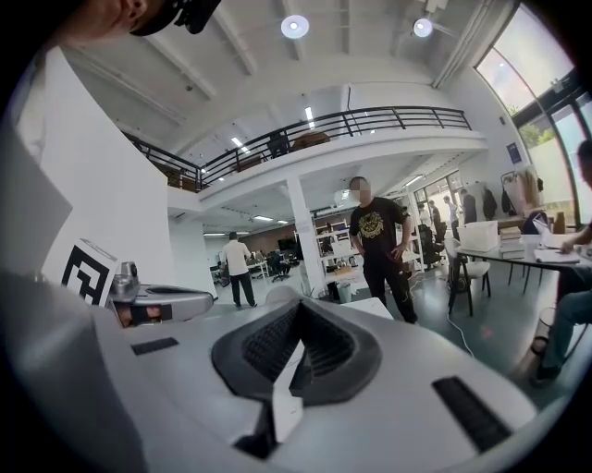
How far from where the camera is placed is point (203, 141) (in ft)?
15.61

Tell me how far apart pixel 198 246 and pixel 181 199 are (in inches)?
83.43

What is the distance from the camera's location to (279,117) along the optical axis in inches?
182.05

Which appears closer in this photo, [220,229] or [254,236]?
[220,229]

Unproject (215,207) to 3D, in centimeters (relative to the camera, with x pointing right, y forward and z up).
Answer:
(-211.3, 311.0, 64.4)

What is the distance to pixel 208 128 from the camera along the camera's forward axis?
10.767 ft

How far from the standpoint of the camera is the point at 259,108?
10.183 feet

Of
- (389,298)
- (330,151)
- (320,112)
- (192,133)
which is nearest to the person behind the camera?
(389,298)

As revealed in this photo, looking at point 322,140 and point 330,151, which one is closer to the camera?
point 330,151

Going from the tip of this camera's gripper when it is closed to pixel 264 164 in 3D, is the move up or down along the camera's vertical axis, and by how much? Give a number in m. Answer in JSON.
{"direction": "up", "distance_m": 1.437}

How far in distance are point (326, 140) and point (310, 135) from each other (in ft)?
1.39

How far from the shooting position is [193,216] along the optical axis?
3403 millimetres

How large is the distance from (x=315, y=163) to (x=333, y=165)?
33.3cm

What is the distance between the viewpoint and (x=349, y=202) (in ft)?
8.28

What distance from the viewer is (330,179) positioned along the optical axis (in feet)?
12.07

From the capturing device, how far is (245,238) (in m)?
6.17

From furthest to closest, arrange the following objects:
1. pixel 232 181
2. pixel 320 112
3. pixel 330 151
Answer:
pixel 320 112 > pixel 232 181 > pixel 330 151

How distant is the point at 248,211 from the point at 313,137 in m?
3.28

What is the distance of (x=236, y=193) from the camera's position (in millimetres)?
2851

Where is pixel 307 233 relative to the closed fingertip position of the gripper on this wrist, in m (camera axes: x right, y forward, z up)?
(0.142, 2.469, 0.054)

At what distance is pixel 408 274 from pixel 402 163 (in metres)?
2.98

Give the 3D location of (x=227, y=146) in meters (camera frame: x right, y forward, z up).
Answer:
(-3.451, 5.501, 4.105)

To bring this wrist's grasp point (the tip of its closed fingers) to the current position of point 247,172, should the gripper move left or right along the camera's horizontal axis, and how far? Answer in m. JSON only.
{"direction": "left", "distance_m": 1.102}

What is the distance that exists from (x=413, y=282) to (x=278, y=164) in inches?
131.36

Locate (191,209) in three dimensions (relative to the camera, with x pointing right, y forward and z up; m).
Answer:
(-2.650, 2.881, 0.590)

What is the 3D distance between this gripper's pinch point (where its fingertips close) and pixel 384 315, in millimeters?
688

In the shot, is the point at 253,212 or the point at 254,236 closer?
the point at 253,212
